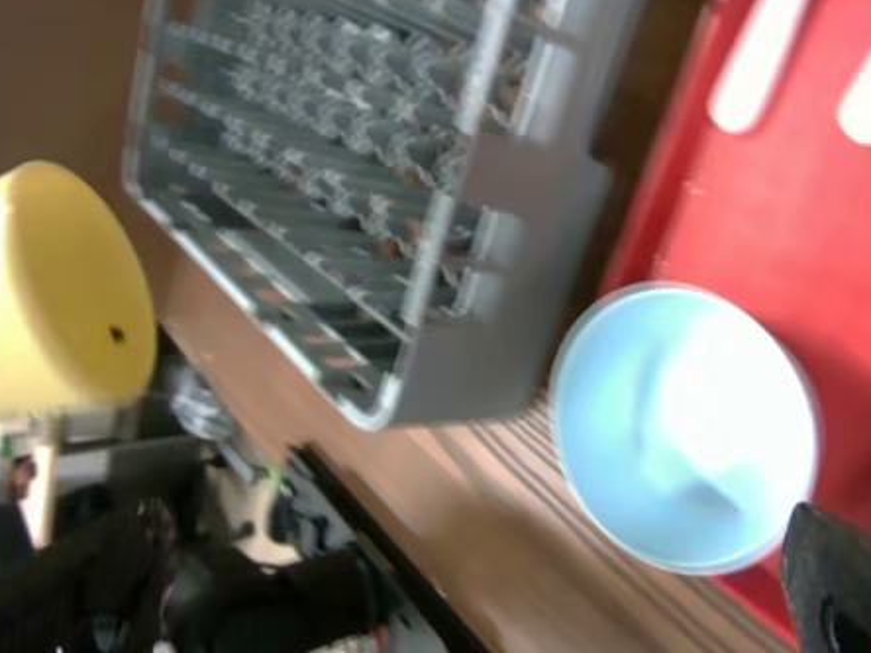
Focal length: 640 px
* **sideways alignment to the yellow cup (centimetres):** 13.5 to the left
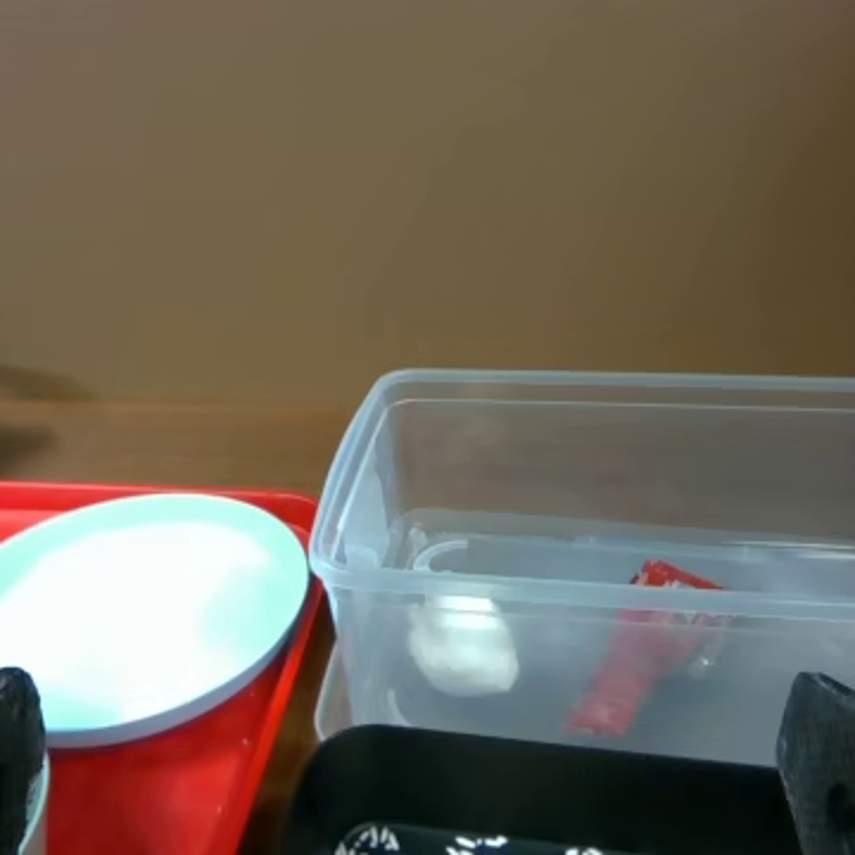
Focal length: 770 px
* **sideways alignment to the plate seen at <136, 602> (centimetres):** 14.5 to the left
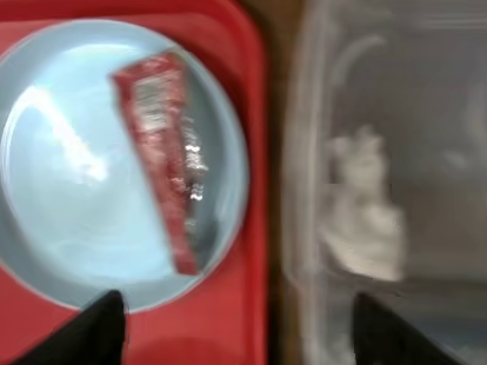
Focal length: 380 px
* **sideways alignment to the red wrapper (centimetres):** 5.2 to the left
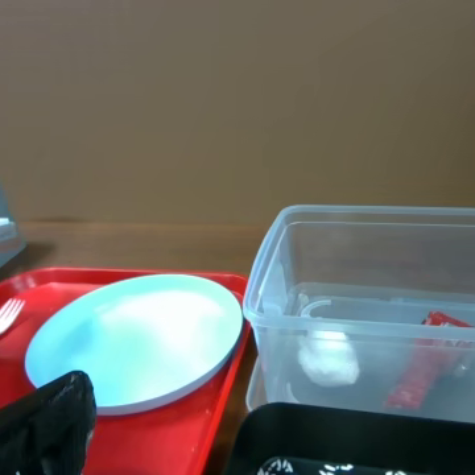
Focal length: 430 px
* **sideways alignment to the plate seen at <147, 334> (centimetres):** 14.5 to the left
